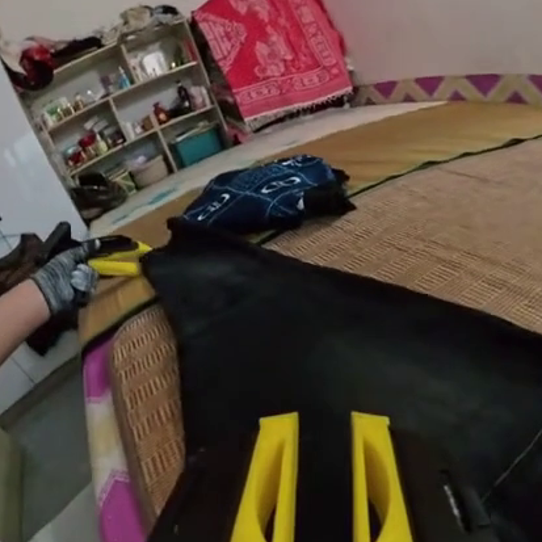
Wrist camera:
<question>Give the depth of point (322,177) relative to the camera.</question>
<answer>77.7 cm</answer>
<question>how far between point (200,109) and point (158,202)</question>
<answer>152.6 cm</answer>
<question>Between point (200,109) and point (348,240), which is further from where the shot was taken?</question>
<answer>point (200,109)</answer>
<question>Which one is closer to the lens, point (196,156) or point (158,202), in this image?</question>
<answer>point (158,202)</answer>
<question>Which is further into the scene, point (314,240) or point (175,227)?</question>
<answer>point (175,227)</answer>
